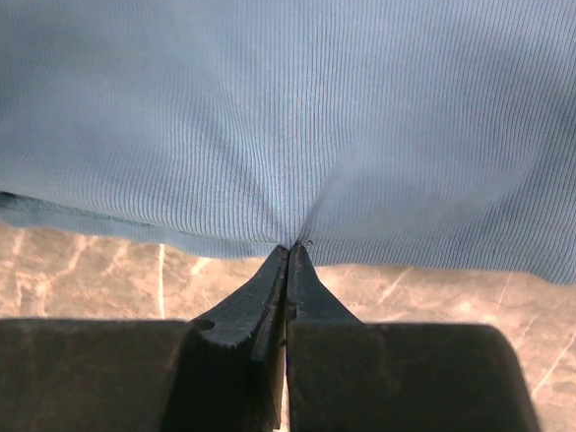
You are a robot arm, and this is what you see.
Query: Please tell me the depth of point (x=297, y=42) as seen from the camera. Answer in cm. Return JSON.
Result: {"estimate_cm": 14.1}
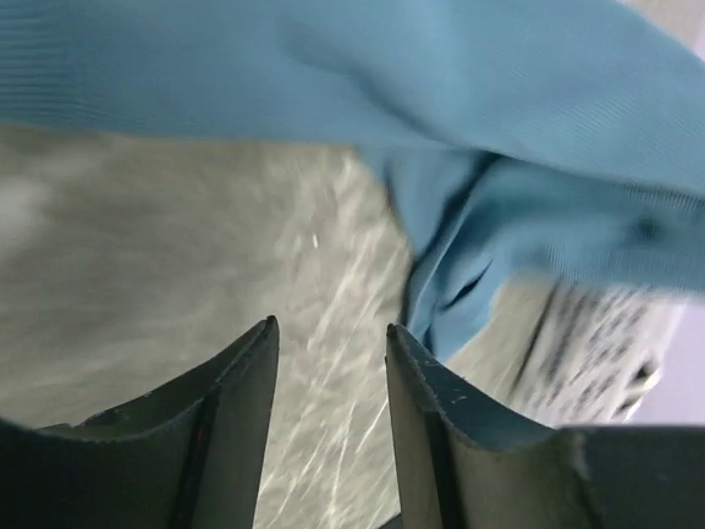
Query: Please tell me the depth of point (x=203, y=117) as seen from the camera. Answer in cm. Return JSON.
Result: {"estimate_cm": 15.6}
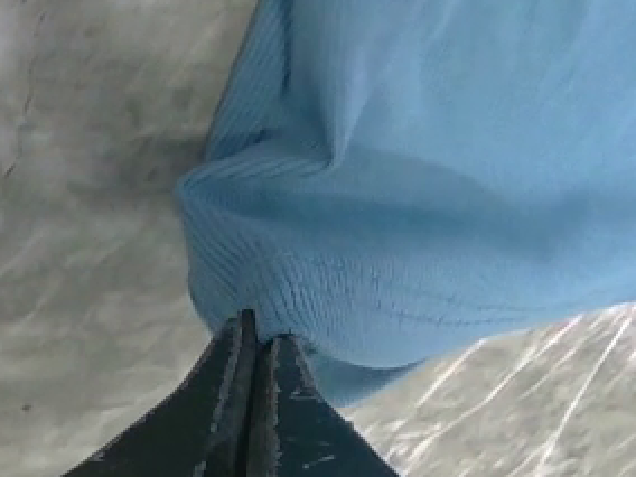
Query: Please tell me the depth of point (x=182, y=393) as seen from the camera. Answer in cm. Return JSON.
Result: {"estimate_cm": 10.6}
